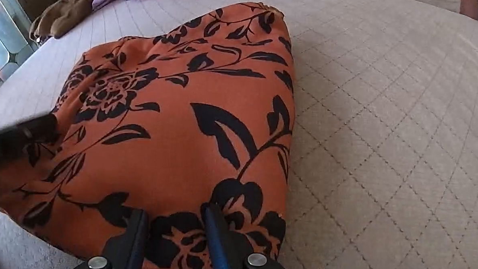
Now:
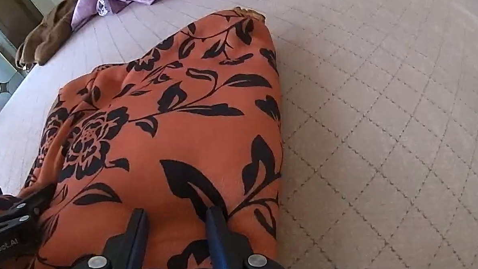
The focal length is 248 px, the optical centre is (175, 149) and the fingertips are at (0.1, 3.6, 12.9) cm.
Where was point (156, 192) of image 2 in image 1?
[184, 129]
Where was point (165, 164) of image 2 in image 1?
[195, 106]
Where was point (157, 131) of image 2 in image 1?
[188, 83]
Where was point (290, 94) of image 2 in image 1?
[301, 82]
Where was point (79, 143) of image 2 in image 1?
[104, 91]
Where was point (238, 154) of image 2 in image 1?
[262, 103]
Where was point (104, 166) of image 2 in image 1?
[129, 109]
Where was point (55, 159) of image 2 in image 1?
[71, 103]
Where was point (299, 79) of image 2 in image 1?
[309, 71]
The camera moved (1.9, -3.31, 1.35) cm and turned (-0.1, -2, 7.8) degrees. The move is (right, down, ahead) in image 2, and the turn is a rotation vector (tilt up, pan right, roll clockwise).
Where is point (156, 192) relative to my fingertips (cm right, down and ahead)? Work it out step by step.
Same point in image 1: (184, 129)
Lens distortion: small
Corrected for the turn = (184, 129) rotated by (0.1, 2, -7.8) degrees = (190, 127)
Parallax in y = 127 - 192 = -65 px
Pixels from centre = 127 - 149 = -22 px
Depth = (focal length * move down - pixels from centre * move ahead) / parallax = (248 * (-3.31) - (-22) * 1.35) / (-65) = (-820.88 - (-29.7)) / (-65) = -791.18 / (-65) = 12.2 cm
Right of the camera = (x - centre x) * depth / focal length = (156 - 175) * 12.2 / 248 = -0.9 cm
Down from the camera = (y - centre y) * depth / focal length = (192 - 149) * 12.2 / 248 = 2.1 cm
From the fingertips = (right, down, depth) - fingertips = (-0.9, 2.1, 12.2) - (0.1, 3.6, 12.9) = (-1.0, -1.5, -0.7) cm
Between the fingers? maybe
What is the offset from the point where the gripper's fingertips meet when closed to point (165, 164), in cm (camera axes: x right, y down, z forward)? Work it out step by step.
Same point in image 1: (195, 106)
Lens distortion: small
Corrected for the turn = (195, 106) rotated by (0.1, 2, -7.8) degrees = (198, 103)
Parallax in y = 103 - 164 = -61 px
Pixels from centre = 103 - 149 = -46 px
Depth = (focal length * move down - pixels from centre * move ahead) / parallax = (248 * (-3.31) - (-46) * 1.35) / (-61) = (-820.88 - (-62.1)) / (-61) = -758.78 / (-61) = 12.4 cm
Right of the camera = (x - centre x) * depth / focal length = (165 - 175) * 12.4 / 248 = -0.5 cm
Down from the camera = (y - centre y) * depth / focal length = (164 - 149) * 12.4 / 248 = 0.8 cm
From the fingertips = (right, down, depth) - fingertips = (-0.5, 0.8, 12.4) - (0.1, 3.6, 12.9) = (-0.6, -2.8, -0.5) cm
Between the fingers? no
